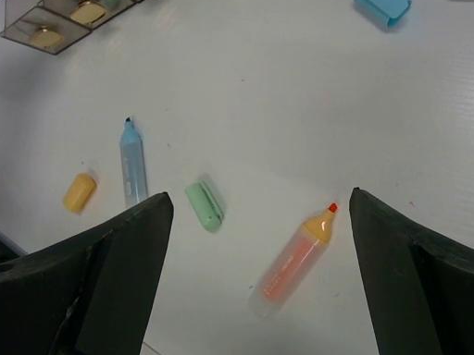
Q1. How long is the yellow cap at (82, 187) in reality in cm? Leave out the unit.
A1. 4.3

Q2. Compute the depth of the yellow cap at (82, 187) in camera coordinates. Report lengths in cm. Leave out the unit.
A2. 38.7

